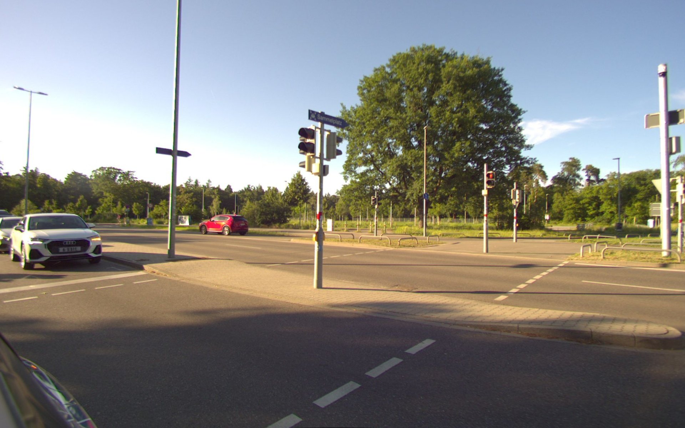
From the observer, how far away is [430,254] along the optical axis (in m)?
13.7

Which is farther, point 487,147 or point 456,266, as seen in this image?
point 487,147

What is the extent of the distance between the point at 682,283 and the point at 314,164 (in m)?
8.01

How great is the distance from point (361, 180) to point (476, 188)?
13.2m

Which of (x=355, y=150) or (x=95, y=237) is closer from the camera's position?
(x=95, y=237)

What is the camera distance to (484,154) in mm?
35648

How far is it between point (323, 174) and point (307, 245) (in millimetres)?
11267

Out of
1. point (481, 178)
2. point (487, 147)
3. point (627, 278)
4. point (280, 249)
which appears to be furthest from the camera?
point (481, 178)

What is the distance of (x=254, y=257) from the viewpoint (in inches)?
505

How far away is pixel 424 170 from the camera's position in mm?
32737

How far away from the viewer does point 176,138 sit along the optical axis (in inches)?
453

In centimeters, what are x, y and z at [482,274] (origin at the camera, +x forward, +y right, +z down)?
(871, 356, 146)

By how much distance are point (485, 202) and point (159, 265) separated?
136 feet

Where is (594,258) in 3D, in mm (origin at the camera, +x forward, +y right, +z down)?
(11319, 8191, 1398)

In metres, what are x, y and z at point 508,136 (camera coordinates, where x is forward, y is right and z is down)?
(36.26, 17.49, -7.60)

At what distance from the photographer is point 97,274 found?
28.7ft

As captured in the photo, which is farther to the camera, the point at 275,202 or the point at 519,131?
the point at 275,202

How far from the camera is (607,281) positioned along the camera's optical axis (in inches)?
299

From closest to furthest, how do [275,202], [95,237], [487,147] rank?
[95,237]
[487,147]
[275,202]

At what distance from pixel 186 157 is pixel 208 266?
13.7 feet

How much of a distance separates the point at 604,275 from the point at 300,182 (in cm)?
3516

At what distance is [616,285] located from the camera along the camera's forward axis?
703 cm

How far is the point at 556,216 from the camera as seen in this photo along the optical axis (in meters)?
37.1
